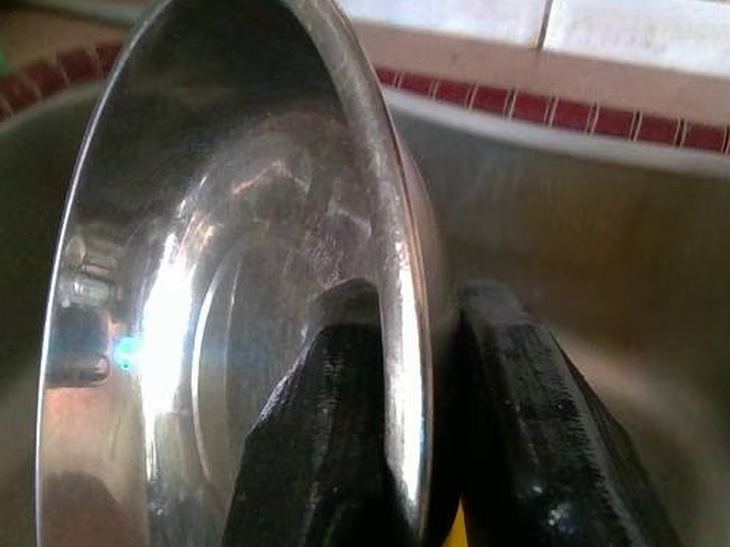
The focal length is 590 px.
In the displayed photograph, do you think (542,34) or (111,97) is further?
(542,34)

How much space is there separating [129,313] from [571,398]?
0.16m

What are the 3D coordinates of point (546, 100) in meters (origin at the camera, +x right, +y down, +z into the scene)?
(0.086, -0.082, 0.275)

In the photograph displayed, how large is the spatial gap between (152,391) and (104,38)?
0.22 metres

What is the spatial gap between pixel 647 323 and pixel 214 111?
0.787 ft

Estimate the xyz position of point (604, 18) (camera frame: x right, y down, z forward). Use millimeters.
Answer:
(126, -134, 303)

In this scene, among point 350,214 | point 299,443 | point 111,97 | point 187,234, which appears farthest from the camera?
point 187,234

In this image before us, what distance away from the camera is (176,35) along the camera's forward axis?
0.14 m

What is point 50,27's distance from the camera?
0.32 metres

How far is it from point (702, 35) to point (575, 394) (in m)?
0.30

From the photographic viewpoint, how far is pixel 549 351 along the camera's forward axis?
72 mm

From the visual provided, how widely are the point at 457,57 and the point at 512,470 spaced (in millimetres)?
288

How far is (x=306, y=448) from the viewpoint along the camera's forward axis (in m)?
0.06

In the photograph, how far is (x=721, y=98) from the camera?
28.2cm

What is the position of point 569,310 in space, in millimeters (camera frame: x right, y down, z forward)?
(110, 20, 314)

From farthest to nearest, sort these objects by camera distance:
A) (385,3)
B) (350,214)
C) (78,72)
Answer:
(385,3), (78,72), (350,214)

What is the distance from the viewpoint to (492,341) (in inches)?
2.87

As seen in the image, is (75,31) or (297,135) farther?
(75,31)

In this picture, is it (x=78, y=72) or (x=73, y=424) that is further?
(x=78, y=72)

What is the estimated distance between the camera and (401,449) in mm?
62

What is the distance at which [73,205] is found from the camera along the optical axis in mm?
175

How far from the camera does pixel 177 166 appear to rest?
0.571 feet

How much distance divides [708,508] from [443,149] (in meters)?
0.21
